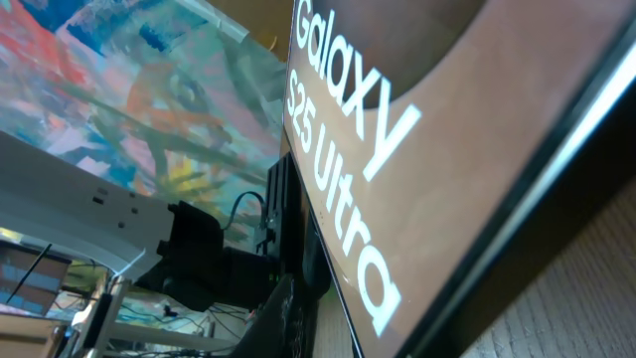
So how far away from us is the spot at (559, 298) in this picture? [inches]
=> 7.4 inches
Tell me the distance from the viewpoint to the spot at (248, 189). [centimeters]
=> 122.9 centimeters
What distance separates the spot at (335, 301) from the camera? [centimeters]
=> 33.1 centimeters
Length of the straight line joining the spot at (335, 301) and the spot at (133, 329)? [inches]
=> 52.6 inches
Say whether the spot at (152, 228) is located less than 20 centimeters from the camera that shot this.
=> no
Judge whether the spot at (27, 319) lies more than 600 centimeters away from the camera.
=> no
